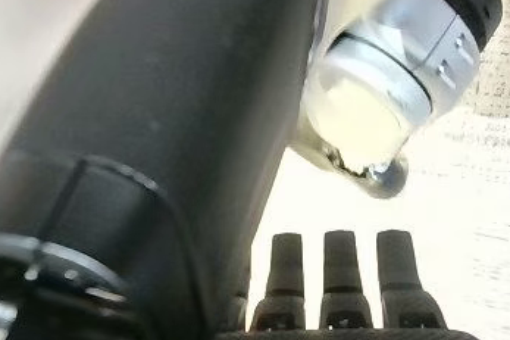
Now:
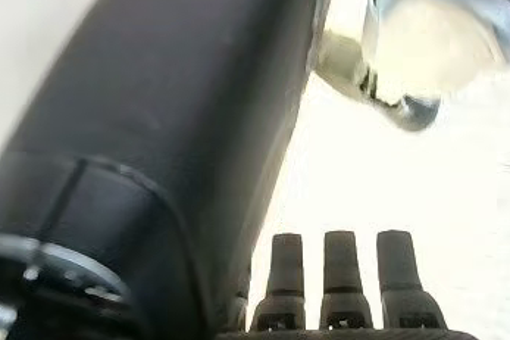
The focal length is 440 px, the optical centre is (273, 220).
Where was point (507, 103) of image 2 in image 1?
[473, 172]
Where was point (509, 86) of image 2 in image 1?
[474, 156]
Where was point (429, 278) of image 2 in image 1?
out of view
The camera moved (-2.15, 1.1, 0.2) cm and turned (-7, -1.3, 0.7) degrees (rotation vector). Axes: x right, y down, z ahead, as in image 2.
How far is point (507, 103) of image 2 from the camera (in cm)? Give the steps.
Same point in image 1: (473, 172)
Lens distortion: small
With the camera's turn undone = (473, 172) rotated by (7, 1.3, -0.7) degrees = (489, 113)
Shift in x = 489 - 507 = -18 px
Pixels from centre = 489 - 273 = 216 px
Depth = (focal length * move right - pixels from centre * move ahead) / shift = (440 * (-2.15) - 216 * 0.2) / (-18) = (-946 - 43.2) / (-18) = -989.2 / (-18) = 55.0 cm
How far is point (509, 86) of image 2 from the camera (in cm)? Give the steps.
Same point in image 1: (474, 156)
Lens distortion: small
With the camera's turn undone = (474, 156) rotated by (7, 1.3, -0.7) degrees = (491, 96)
Shift in x = 491 - 509 = -18 px
Pixels from centre = 491 - 273 = 218 px
Depth = (focal length * move right - pixels from centre * move ahead) / shift = (440 * (-2.15) - 218 * 0.2) / (-18) = (-946 - 43.6) / (-18) = -989.6 / (-18) = 55.0 cm
